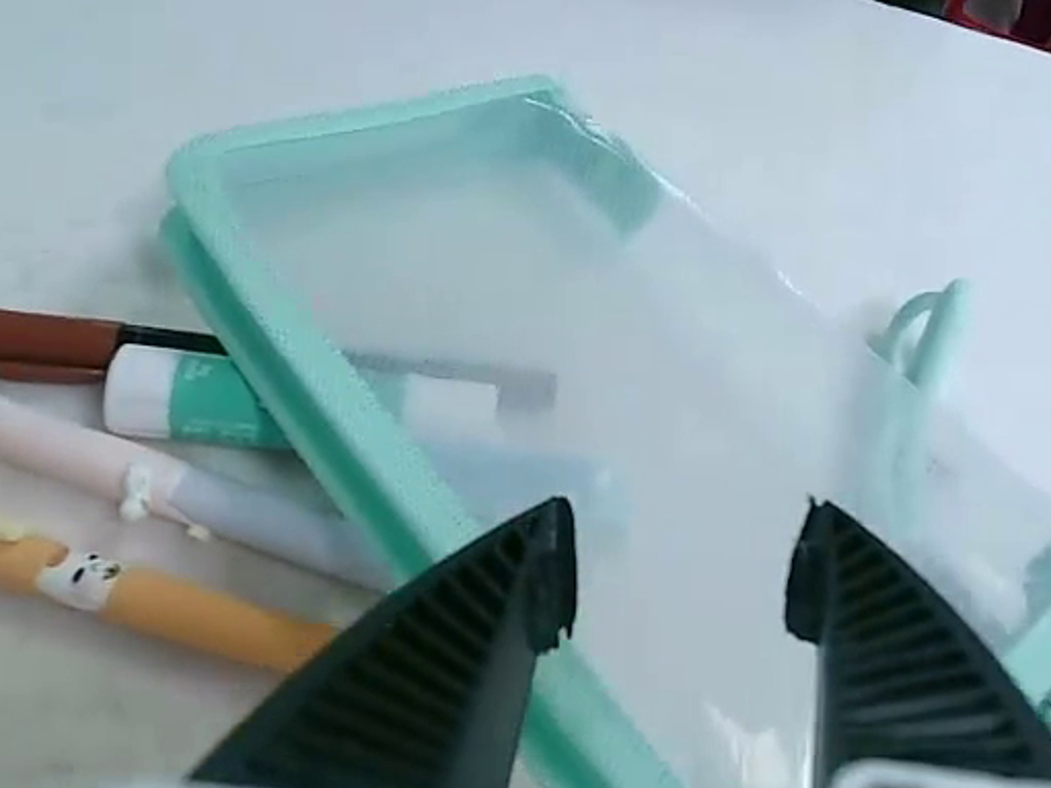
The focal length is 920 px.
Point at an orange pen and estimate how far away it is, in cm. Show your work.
Position in the image: (157, 603)
Opposite edges: (131, 627), (151, 569)
Apparent span = √((151 - 131)² + (627 - 569)²) = 61 px
Real span ≈ 1.1 cm
Distance from the camera = focal length · real span / apparent span = 920 · 1.1 / 61 = 16.6 cm
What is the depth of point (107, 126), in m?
0.25
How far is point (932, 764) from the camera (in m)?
0.08
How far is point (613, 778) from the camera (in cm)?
13.9
